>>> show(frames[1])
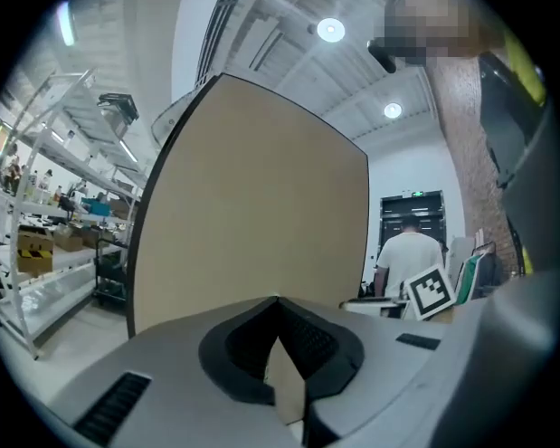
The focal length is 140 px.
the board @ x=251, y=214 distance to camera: 0.406 meters
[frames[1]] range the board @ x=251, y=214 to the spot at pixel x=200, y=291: 0.271 meters
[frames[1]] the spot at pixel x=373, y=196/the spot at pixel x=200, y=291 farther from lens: The spot at pixel x=373, y=196
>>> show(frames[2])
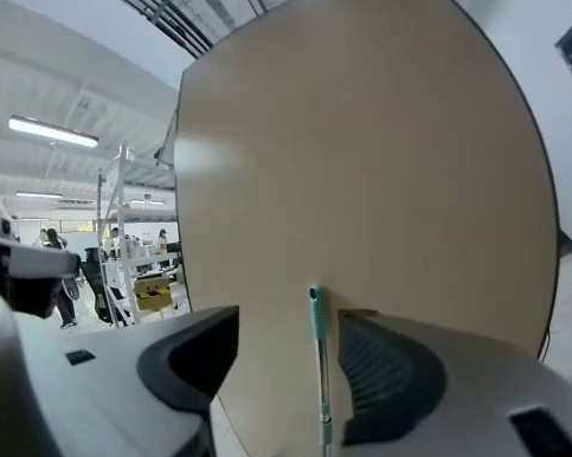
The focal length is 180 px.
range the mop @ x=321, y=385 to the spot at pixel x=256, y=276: 0.279 meters
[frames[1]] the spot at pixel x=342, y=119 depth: 3.894 meters
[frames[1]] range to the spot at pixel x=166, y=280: 0.285 meters
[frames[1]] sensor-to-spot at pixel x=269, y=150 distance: 0.447 meters
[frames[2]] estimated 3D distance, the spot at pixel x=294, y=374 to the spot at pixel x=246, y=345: 0.139 meters
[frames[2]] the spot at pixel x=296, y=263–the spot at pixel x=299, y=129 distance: 0.264 meters
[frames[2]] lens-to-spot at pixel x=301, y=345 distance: 0.344 meters
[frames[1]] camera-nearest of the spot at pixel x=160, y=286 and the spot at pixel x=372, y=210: The spot at pixel x=160, y=286
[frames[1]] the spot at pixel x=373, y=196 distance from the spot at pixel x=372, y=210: 0.455 meters
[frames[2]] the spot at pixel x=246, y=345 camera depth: 0.413 meters
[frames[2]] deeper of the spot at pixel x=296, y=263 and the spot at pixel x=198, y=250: The spot at pixel x=198, y=250
